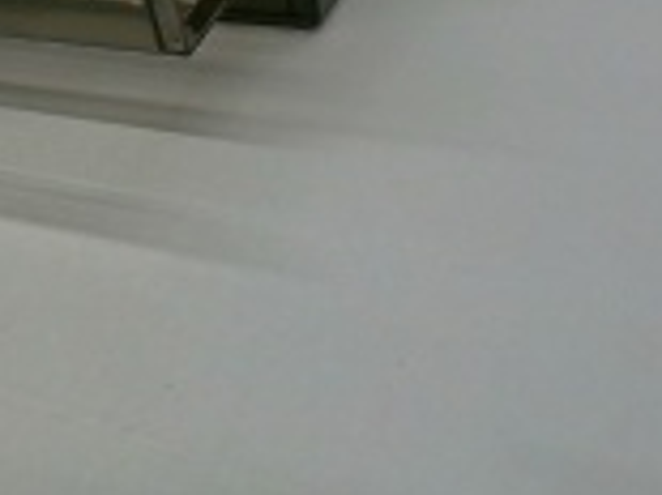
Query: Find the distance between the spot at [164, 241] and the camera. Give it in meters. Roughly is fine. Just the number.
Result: 0.21
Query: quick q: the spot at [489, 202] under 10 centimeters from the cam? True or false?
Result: false
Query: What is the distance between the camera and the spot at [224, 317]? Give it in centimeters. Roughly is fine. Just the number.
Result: 19
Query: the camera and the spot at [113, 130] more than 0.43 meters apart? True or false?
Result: false
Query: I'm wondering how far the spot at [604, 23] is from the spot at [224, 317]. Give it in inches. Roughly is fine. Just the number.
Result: 6
